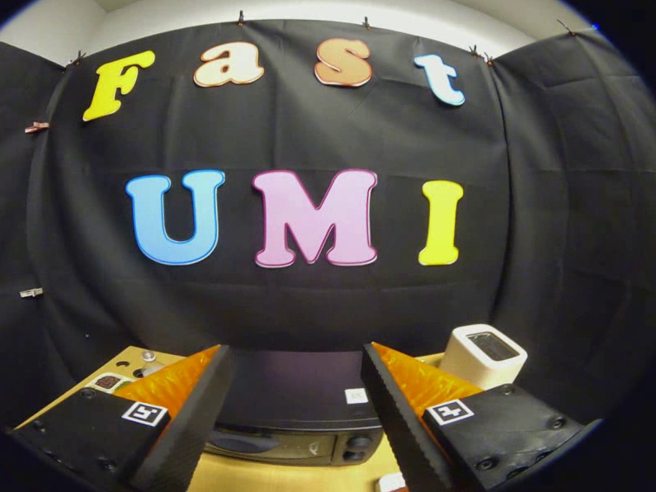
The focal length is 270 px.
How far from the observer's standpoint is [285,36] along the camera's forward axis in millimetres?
726

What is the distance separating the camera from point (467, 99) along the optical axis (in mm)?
840

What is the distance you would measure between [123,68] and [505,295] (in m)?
1.90

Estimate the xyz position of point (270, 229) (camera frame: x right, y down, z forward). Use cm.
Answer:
(-16.6, -5.3, 76.6)

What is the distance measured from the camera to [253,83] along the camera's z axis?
0.73 m

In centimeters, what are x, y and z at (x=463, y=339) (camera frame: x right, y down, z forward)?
(31.6, 24.5, 53.3)

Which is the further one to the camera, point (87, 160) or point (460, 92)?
point (460, 92)

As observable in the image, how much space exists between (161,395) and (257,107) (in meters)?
0.89

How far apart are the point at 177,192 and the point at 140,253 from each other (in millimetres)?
262

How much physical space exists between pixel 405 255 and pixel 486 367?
0.47 meters

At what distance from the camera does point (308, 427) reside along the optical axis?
266mm

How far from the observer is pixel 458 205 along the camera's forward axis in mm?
836

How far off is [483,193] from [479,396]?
97.4cm

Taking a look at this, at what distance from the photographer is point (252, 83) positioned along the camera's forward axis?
72.9 cm

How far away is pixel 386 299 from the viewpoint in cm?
81.3

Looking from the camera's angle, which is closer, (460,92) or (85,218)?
(85,218)

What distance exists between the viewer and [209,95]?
712 millimetres

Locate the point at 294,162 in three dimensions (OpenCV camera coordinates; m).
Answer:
(-0.097, -0.287, 0.767)

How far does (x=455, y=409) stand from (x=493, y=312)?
1076 millimetres

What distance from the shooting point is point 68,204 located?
64.5 cm
